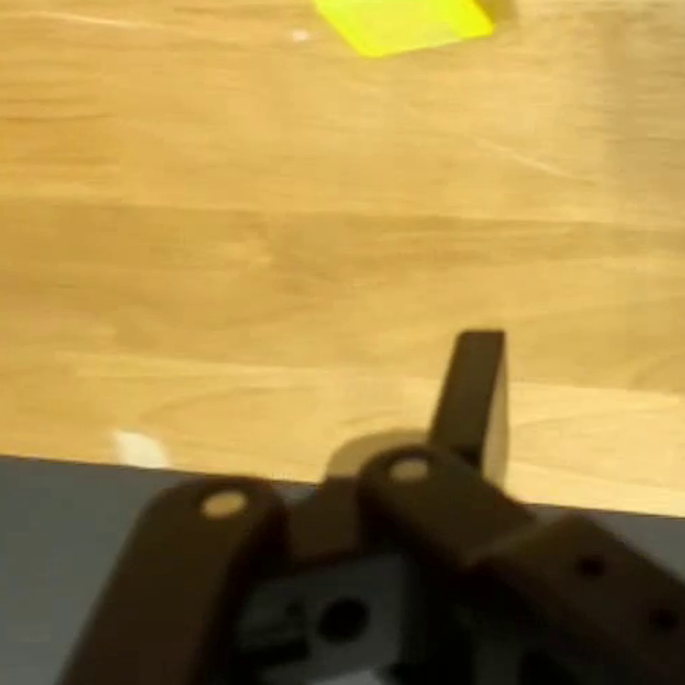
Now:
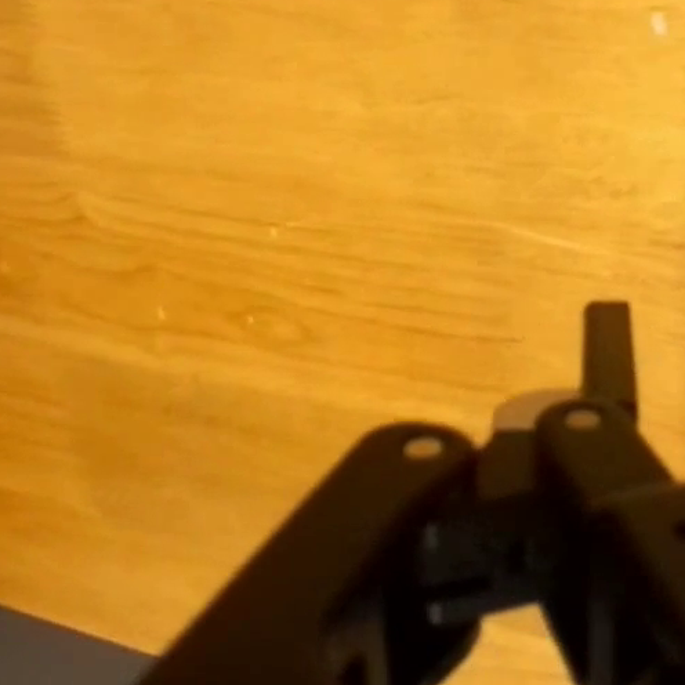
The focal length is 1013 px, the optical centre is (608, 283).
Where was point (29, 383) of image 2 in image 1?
out of view
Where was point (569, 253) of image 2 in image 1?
[116, 30]
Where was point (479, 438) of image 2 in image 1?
[110, 205]
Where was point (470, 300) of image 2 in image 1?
[54, 85]
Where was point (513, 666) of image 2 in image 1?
[210, 389]
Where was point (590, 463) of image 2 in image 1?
on the gripper
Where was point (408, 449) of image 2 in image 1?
on the gripper
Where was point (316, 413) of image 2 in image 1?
out of view
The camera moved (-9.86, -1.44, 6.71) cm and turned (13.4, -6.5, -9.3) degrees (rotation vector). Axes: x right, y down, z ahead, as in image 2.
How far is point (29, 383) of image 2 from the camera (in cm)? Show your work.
Match in image 1: out of view, so can't triangulate
Estimated depth ~ 39.5 cm
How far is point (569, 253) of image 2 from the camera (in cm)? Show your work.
Match in image 1: (116, 30)
Lens distortion: small
Corrected for the turn = (116, 30) rotated by (-13.4, 6.5, 9.3) degrees = (290, 216)
Shift in x = 290 - 569 = -279 px
Pixels from centre = 290 - 608 = -318 px
Depth = (focal length * move right - pixels from centre * move ahead) / shift = (1013 * (-9.86) - (-318) * 6.71) / (-279) = (-9988.18 - (-2133.78)) / (-279) = -7854.4 / (-279) = 28.2 cm
